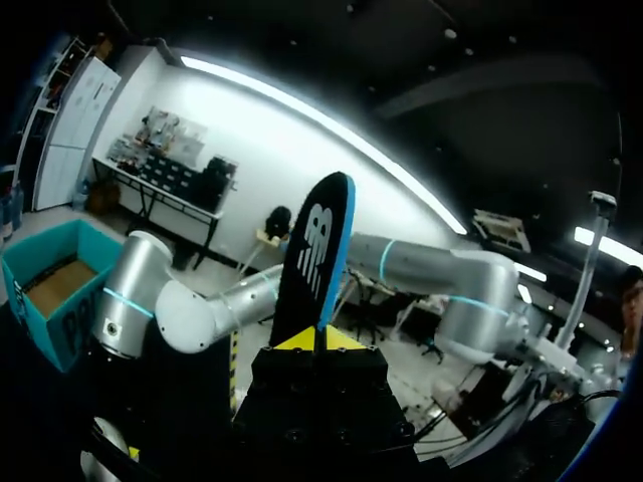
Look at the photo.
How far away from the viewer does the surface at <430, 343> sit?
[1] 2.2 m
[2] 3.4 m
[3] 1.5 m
[2]
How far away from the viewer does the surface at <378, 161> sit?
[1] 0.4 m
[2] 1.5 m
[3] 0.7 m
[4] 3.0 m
[4]
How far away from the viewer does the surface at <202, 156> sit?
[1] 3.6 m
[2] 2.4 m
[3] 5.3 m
[2]
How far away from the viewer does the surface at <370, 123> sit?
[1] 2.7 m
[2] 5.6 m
[1]
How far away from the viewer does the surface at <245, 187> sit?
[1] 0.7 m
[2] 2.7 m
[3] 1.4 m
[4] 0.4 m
[2]
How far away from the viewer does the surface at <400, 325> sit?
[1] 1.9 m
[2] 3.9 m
[2]
